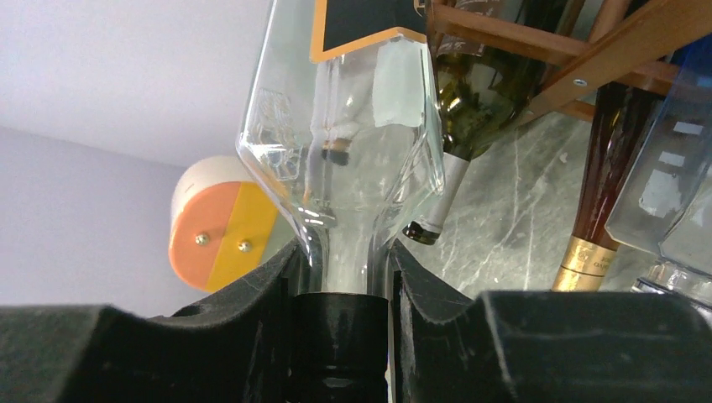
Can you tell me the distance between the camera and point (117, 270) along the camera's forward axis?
76.3cm

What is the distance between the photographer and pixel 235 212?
2.057 feet

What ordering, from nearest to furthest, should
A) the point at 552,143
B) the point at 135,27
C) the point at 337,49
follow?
the point at 337,49
the point at 552,143
the point at 135,27

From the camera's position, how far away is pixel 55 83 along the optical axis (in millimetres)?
634

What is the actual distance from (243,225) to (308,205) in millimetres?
558

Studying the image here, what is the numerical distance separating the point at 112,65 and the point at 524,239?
0.682 meters

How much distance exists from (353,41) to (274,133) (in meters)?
0.036

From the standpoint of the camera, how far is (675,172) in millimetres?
163

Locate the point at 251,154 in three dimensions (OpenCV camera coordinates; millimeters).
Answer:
(-35, -15, 116)

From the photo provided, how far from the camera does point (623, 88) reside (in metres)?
0.236

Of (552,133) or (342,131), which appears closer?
(342,131)

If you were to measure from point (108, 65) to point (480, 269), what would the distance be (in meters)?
0.661

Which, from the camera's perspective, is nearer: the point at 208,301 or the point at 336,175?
the point at 208,301

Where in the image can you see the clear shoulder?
[353,151]

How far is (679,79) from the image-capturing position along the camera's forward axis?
172mm

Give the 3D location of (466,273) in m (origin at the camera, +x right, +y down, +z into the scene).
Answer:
(0.119, 0.084, 0.417)

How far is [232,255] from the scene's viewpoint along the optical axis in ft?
2.140

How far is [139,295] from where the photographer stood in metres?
0.770
